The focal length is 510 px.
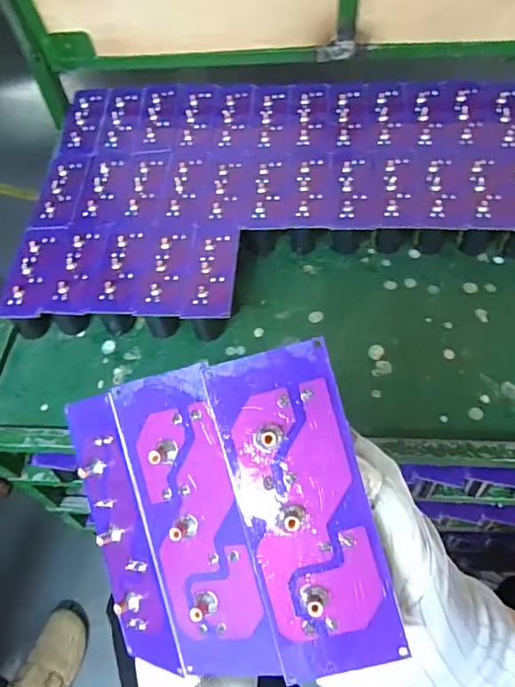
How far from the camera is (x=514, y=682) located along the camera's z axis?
0.827ft

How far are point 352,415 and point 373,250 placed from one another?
237mm

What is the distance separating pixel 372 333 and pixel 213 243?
21.5 cm

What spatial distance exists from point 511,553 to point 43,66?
106.6 cm

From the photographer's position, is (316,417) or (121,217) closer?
(316,417)

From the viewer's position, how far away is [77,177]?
2.289 ft

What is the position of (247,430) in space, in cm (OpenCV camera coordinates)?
(-0.4, 3.7, 21.8)

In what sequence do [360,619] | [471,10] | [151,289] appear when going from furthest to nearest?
1. [471,10]
2. [151,289]
3. [360,619]

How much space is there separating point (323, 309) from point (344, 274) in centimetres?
6.6

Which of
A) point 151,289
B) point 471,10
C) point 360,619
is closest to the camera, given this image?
point 360,619

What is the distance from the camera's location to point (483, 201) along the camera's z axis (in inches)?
24.65

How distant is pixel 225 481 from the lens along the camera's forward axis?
0.222 meters

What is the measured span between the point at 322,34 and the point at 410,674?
71.7 centimetres

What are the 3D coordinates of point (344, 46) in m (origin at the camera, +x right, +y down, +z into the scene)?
(0.119, -0.403, 0.696)

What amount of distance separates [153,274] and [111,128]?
0.291 m

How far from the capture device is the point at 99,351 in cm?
60.8

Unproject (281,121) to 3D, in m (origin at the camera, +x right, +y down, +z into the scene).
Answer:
(0.035, -0.316, 0.730)

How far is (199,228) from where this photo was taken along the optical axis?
629 mm

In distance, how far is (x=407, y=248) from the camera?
2.141 ft

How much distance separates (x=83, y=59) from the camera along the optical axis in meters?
0.742

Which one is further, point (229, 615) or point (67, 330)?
point (67, 330)

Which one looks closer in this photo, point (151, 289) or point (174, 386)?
point (174, 386)

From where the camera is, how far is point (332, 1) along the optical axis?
25.50 inches
